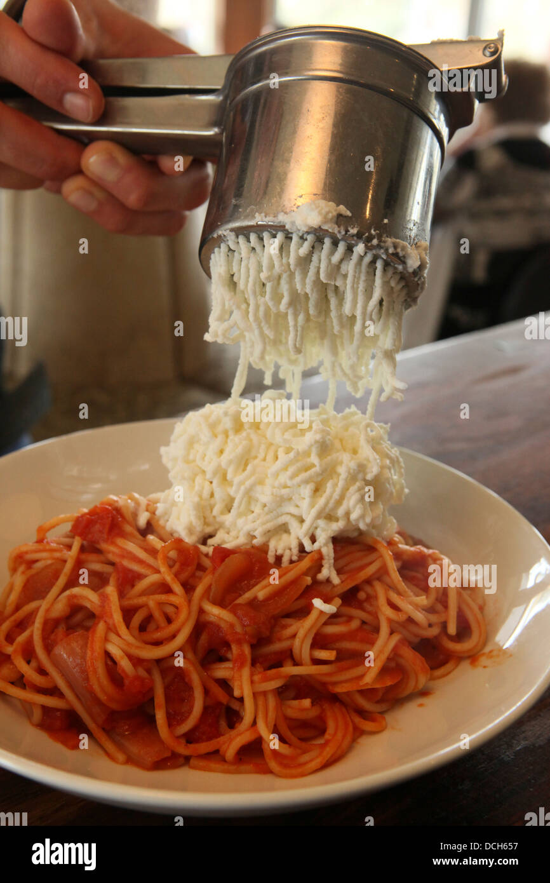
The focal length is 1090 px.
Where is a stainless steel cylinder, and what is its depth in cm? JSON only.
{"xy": [330, 133], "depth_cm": 36.8}
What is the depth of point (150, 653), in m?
0.400
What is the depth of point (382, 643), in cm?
41.3
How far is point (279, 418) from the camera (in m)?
0.440
